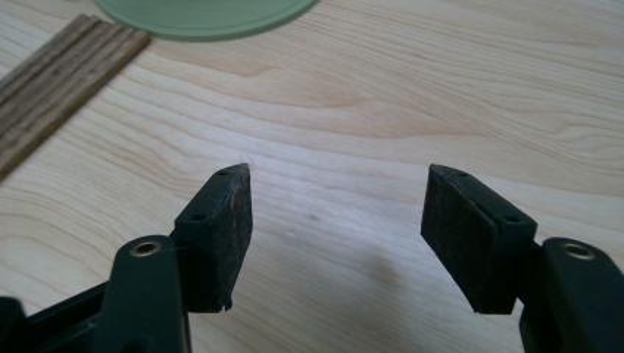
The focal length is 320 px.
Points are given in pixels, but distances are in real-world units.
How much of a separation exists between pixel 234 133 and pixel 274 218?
0.05 m

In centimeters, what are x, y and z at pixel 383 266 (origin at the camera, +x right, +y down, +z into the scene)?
(2.7, 3.5, 12.2)

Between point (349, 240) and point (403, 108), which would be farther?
point (403, 108)

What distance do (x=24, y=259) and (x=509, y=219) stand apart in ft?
0.52

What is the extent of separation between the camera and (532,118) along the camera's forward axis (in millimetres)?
160

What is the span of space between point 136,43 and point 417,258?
17.5 cm

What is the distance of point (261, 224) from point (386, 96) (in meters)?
0.09

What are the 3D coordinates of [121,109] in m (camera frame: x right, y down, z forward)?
(-0.092, -0.032, 0.153)

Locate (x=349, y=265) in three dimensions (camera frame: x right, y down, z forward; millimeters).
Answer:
(15, 34, 122)

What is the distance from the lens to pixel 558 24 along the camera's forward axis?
0.20 metres

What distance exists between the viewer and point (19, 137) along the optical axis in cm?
13.9

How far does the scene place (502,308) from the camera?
0.236ft

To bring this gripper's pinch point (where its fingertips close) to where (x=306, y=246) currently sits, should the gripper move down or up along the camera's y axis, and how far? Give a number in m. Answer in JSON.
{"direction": "down", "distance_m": 0.021}

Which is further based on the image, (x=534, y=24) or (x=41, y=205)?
(x=534, y=24)

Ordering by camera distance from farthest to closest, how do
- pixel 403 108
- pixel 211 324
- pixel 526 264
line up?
1. pixel 403 108
2. pixel 211 324
3. pixel 526 264

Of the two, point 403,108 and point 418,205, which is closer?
point 418,205

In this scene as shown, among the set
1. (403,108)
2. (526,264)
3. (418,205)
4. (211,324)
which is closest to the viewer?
(526,264)

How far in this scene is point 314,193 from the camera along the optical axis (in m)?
0.14

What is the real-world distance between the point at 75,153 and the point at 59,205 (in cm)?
2.5

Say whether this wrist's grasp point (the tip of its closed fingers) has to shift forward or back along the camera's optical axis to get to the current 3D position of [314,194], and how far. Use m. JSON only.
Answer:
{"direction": "forward", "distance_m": 0.023}

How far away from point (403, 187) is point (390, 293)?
0.04 metres

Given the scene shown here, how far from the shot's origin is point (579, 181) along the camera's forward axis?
5.65 inches

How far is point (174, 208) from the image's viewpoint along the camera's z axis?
0.428ft

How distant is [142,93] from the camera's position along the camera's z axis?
15.9 centimetres

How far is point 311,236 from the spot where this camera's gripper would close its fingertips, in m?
0.02

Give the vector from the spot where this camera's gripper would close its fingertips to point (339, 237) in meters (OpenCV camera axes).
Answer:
(0.002, 0.018, 0.015)

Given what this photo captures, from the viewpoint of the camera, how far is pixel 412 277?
121 millimetres
